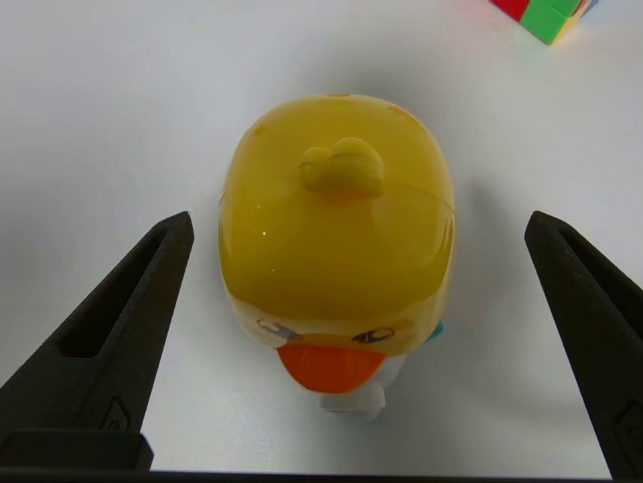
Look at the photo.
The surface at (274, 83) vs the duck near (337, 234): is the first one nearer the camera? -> No
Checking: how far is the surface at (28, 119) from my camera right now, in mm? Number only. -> 216
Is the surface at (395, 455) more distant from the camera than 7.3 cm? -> Yes
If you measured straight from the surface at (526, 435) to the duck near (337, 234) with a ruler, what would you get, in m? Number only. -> 0.145
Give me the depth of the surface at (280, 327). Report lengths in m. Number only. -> 0.080
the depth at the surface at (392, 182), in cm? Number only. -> 7.0
